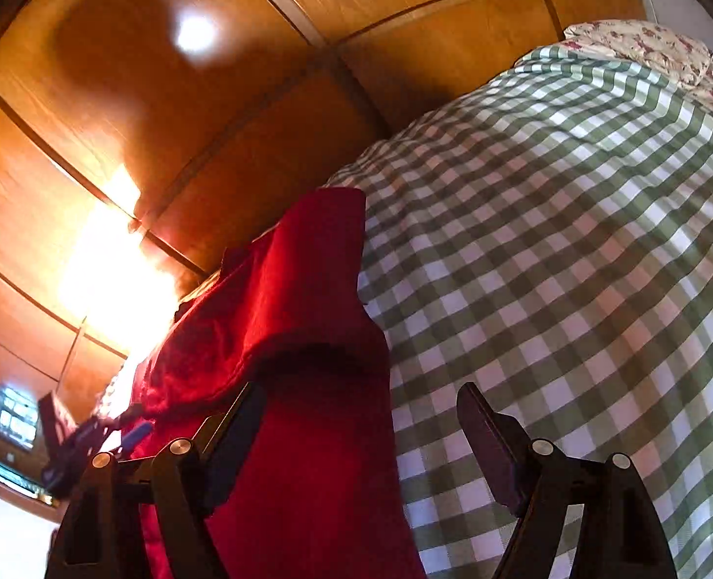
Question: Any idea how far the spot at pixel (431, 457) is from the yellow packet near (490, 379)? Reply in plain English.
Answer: This image doesn't seem to have a yellow packet in it.

Question: Where in the image do you see a bed, and how far from the camera (in centimeters)?
Answer: (557, 277), 16.0 cm

Question: Estimate the real-world distance between the spot at pixel (484, 140) and the spot at pixel (578, 276). Reply in plain English.
Answer: The spot at pixel (578, 276) lies at a distance from the spot at pixel (484, 140) of about 17.4 cm.

Question: In three-dimensional space, how far apart are the spot at pixel (449, 530) and the spot at pixel (466, 490)? Reply in plain English.
Answer: The segment joining the spot at pixel (449, 530) and the spot at pixel (466, 490) has a length of 2.4 cm.

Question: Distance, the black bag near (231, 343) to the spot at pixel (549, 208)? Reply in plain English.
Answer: I can't answer that: there isn't a black bag in the photo.

